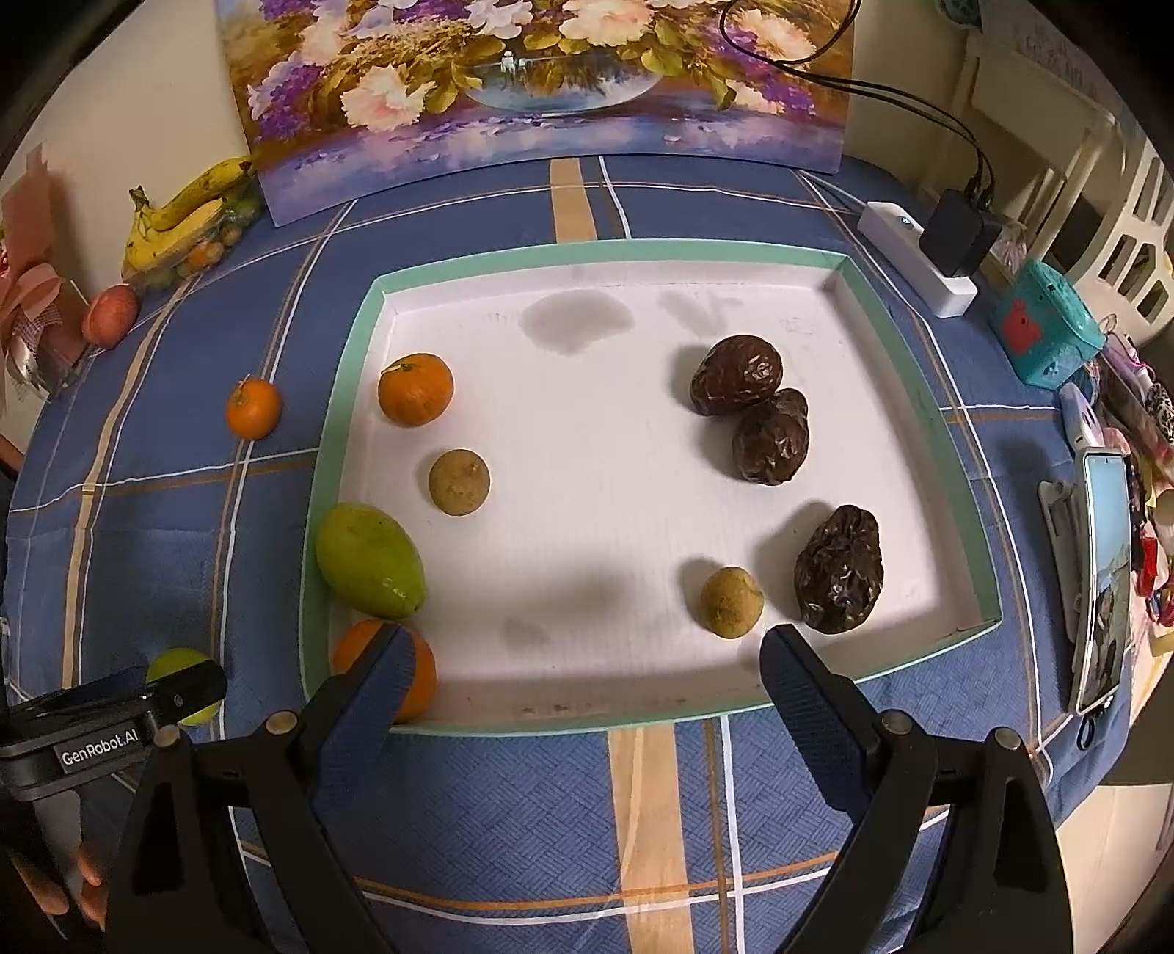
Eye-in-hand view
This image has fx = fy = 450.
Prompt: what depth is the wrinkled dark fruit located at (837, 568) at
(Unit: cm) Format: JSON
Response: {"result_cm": 14.2}

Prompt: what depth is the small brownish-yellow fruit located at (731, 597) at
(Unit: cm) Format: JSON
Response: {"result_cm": 15.0}

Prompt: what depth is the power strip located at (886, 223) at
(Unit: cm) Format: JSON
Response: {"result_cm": 24.8}

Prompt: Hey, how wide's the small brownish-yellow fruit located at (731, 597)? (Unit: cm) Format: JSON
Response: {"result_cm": 2.5}

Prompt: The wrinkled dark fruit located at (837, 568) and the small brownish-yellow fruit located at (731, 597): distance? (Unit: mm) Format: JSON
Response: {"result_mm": 41}

